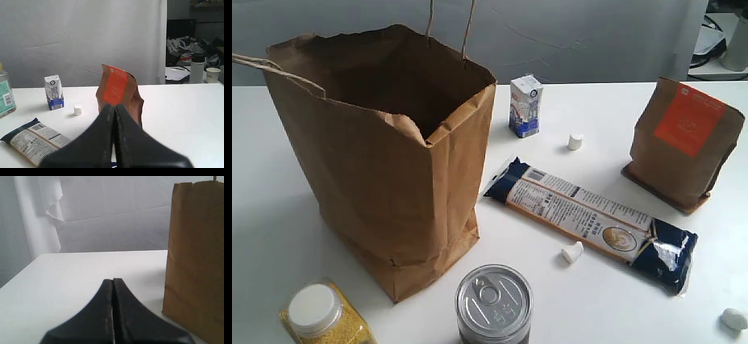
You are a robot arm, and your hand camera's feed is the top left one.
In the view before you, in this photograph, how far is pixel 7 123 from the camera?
0.512m

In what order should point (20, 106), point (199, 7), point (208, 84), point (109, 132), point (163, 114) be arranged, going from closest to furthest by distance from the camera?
point (109, 132), point (163, 114), point (20, 106), point (208, 84), point (199, 7)

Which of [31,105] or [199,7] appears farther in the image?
[199,7]

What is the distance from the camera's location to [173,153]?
60 mm

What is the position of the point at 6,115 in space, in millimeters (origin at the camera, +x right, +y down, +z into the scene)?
(-333, 121, 550)

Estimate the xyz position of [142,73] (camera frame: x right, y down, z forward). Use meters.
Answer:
(0.180, -0.022, 1.002)

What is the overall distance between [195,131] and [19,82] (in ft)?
3.039

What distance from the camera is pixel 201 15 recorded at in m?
4.496

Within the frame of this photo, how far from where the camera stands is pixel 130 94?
34.8cm

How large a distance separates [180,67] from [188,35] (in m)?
3.687

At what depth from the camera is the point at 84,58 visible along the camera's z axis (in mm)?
969

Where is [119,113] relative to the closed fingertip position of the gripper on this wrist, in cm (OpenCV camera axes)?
(0.3, -1.3, -2.1)

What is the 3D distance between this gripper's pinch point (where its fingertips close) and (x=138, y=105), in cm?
25.0

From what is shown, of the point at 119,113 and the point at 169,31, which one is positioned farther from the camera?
the point at 169,31

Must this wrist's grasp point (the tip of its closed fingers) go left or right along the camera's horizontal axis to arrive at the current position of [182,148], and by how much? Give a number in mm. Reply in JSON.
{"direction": "right", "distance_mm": 159}

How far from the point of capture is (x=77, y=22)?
910mm

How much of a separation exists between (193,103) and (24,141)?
510 mm

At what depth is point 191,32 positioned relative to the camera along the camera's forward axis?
467.7 centimetres

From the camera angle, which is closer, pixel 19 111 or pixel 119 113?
pixel 119 113

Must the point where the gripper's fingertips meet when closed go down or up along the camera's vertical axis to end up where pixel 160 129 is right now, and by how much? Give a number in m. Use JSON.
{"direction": "down", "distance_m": 0.107}

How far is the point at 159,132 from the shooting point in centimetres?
45.1

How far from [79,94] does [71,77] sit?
35.3cm

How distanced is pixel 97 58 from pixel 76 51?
12.0 centimetres

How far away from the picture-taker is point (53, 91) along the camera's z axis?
21.66 inches

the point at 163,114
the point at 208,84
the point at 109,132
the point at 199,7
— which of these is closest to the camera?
the point at 109,132

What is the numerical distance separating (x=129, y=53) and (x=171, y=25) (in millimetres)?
4154

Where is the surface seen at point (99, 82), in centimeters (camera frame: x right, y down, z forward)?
(-7.1, 3.1, 101.0)
